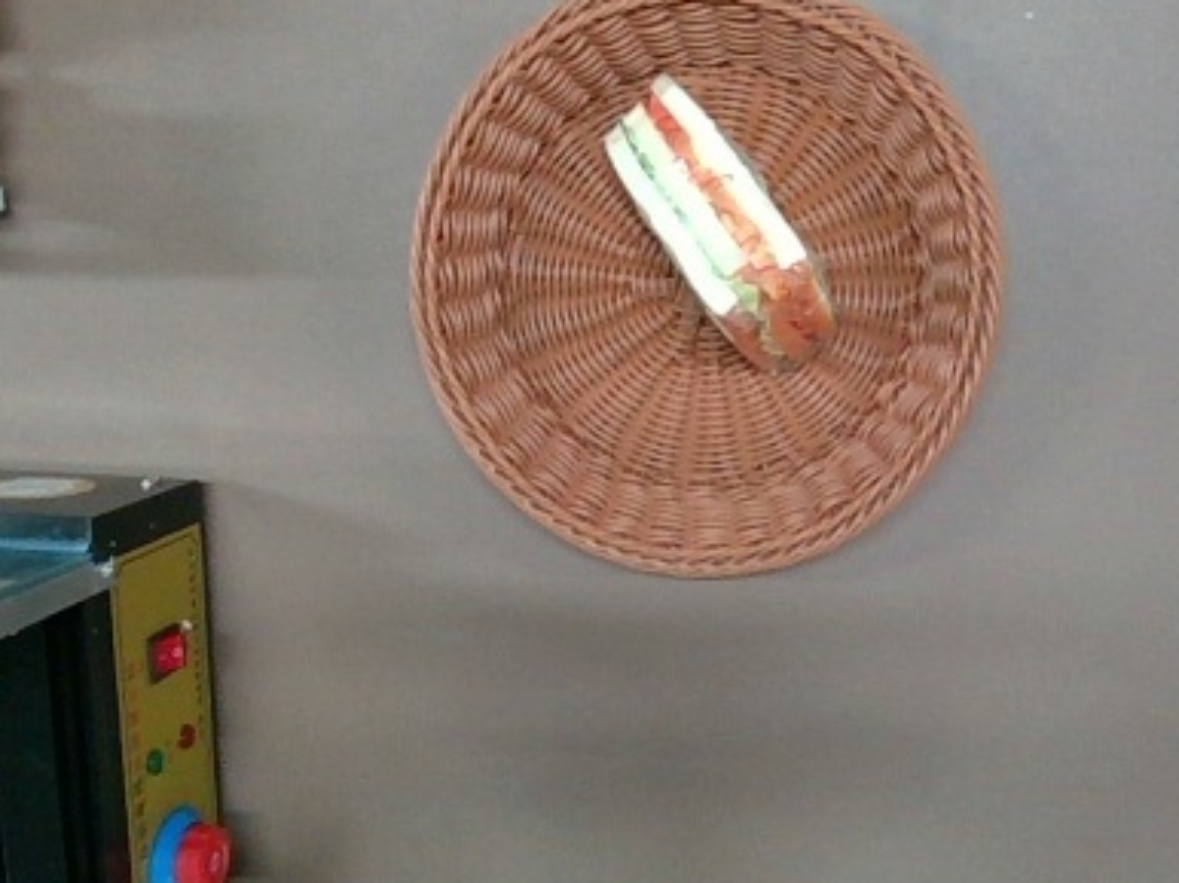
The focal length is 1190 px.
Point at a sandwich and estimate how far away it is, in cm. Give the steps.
Location: (719, 221)
Edges: (669, 259), (768, 192)
Span in pixels = √((768 − 669)² + (259 − 192)²) = 120 px
Actual span ≈ 5.3 cm
Depth = focal length × actual span / span in pixels = 1190 × 5.3 / 120 = 52.6 cm
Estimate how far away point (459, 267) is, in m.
0.607
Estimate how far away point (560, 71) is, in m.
0.585
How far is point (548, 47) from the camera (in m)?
0.570
